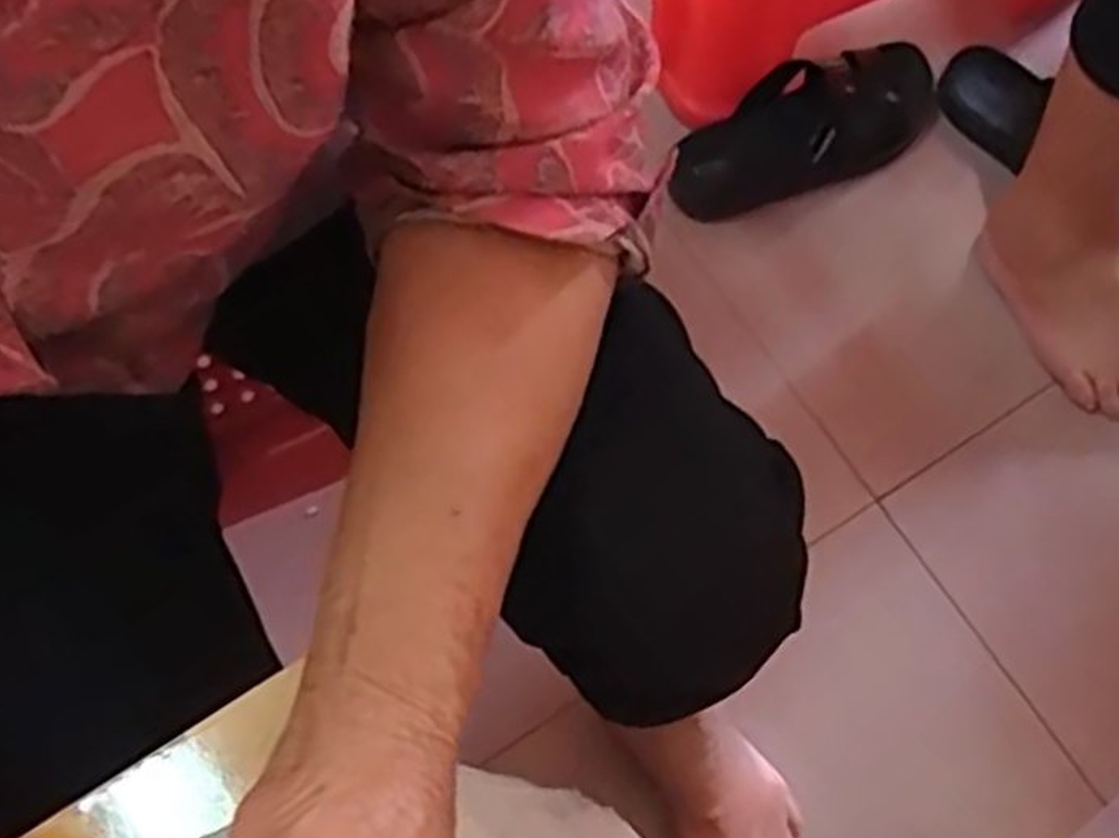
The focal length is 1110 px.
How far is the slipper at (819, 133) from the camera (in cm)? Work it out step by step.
Opposite edges: (668, 179), (936, 94)
Real size across the line of sight ≈ 24.1 cm
Size in the image = √((936 - 668)² + (179 - 94)²) = 281 px
Distance = focal length · real size / size in the image = 1110 · 24.1 / 281 = 95.2 cm
